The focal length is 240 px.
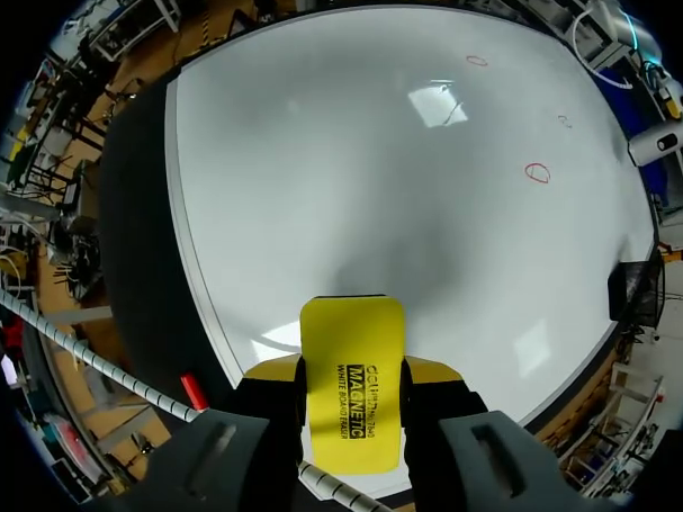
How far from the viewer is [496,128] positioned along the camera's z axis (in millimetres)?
179

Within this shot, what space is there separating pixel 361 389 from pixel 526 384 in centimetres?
20.9

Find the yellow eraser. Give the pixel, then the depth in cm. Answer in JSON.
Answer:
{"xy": [351, 379], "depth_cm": 9.3}

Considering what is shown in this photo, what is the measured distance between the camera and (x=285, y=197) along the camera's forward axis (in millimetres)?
177

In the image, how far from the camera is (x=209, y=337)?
17.1cm

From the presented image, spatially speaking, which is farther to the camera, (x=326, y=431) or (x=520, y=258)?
(x=520, y=258)

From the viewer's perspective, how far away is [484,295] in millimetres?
170

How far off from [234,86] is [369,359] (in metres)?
0.275

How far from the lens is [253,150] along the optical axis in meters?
0.180

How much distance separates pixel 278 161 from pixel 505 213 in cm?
20.3

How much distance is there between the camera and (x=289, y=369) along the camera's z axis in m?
0.085

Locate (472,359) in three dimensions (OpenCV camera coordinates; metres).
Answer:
(0.111, 0.089, 0.167)

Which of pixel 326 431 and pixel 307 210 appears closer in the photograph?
pixel 326 431

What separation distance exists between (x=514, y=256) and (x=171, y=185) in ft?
1.076

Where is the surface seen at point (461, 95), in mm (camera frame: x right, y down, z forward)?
(123, -169, 182)

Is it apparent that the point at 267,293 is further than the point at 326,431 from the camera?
Yes

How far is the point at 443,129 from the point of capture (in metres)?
0.179

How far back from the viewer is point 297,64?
18.7 cm
